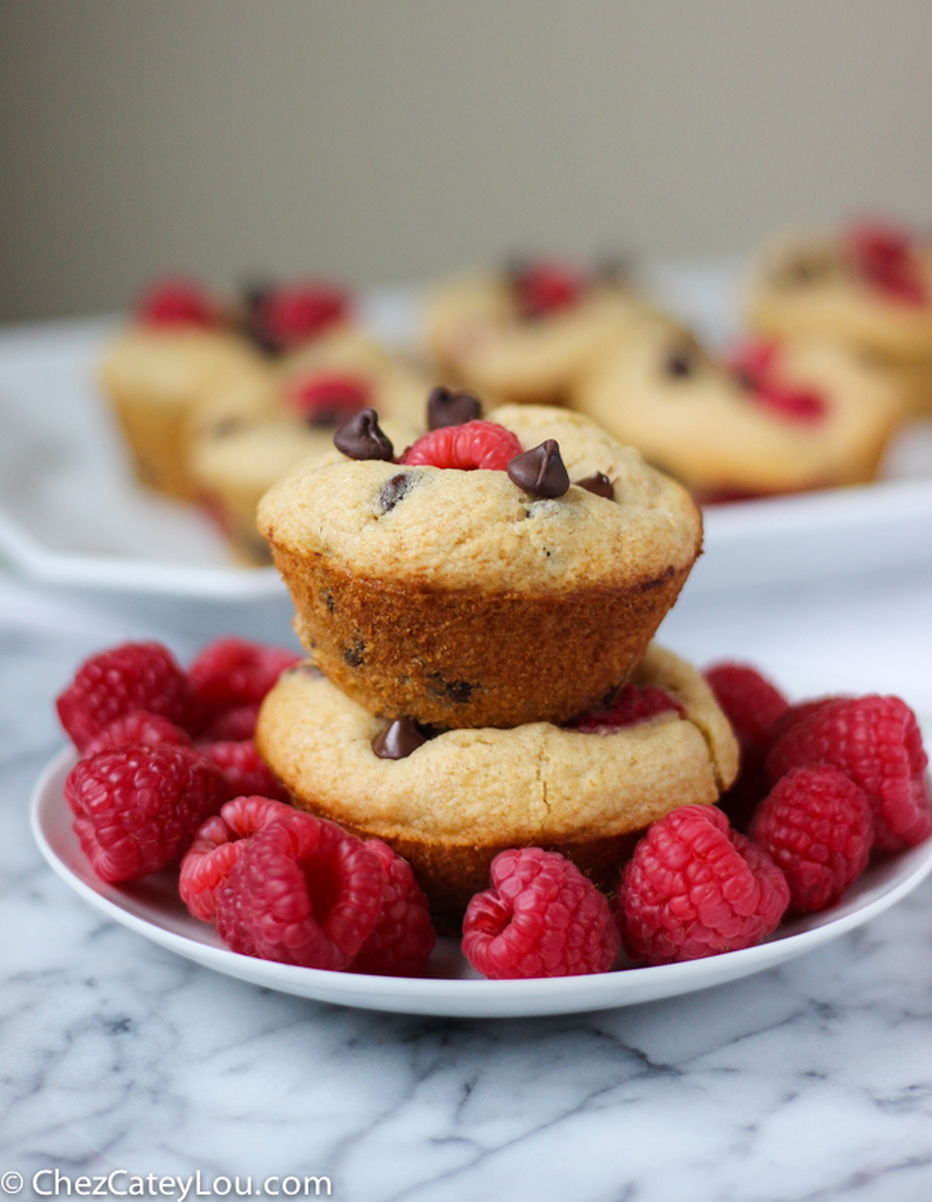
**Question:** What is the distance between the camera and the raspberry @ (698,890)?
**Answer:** 27.9 cm

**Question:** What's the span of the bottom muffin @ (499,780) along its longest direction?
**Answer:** 6.9 cm

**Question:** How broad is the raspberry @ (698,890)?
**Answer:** 2.2 cm

